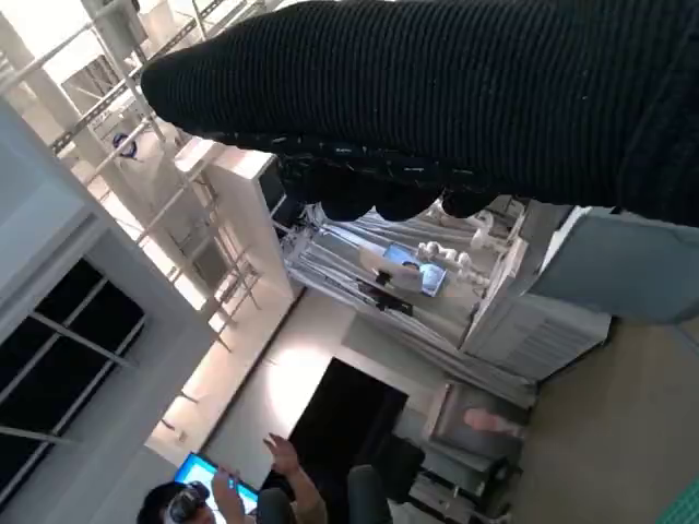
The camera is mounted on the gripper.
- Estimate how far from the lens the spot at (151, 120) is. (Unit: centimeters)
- That's 270.3 centimeters.
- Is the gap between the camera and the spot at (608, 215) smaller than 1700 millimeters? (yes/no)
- yes
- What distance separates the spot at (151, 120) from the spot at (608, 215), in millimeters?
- Roughly 2606 millimeters in a straight line.
